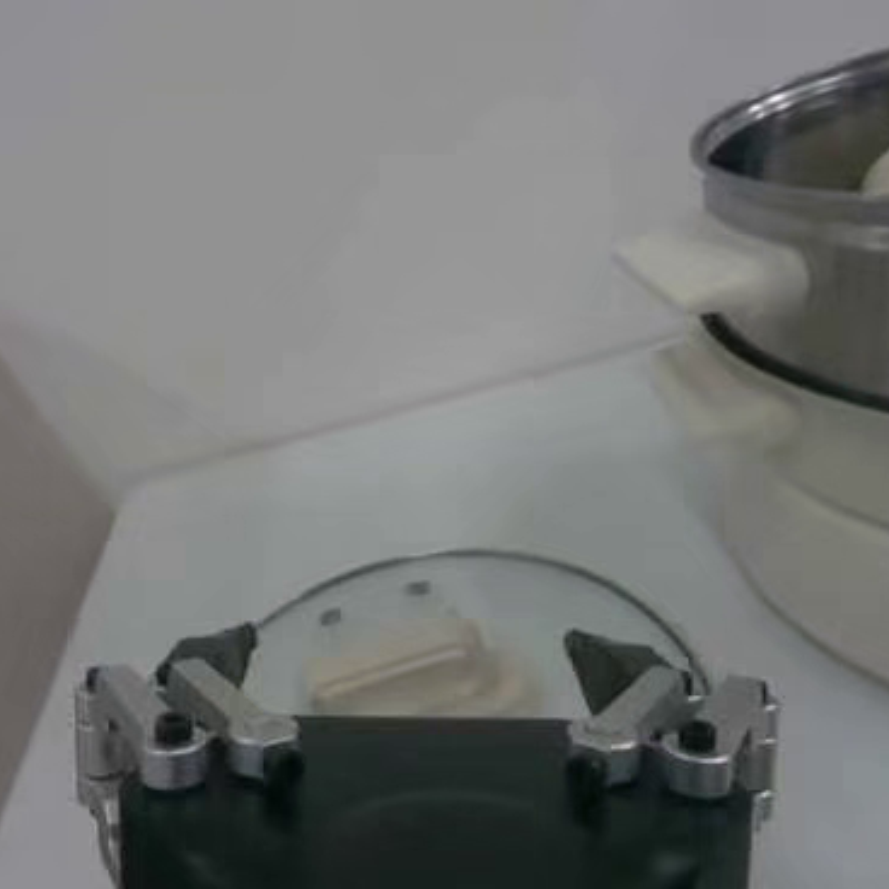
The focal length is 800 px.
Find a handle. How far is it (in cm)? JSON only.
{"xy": [709, 266], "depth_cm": 29.2}
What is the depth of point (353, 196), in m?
0.600
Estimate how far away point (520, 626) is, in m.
0.432
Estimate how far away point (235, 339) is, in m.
0.649
